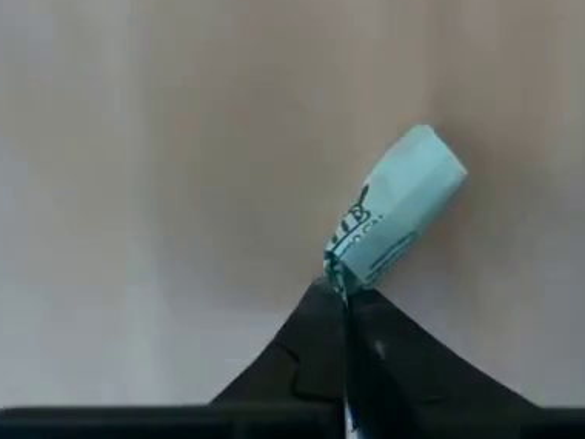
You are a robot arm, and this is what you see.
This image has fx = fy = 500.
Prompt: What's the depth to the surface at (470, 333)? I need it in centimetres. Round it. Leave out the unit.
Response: 11

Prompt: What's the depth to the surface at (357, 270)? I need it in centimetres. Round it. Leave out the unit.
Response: 10

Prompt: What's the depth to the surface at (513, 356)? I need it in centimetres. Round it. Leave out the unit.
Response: 11

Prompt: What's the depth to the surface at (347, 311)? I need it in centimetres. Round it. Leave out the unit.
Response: 9

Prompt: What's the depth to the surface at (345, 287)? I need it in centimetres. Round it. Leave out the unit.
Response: 10

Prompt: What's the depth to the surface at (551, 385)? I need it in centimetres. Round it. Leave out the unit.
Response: 12

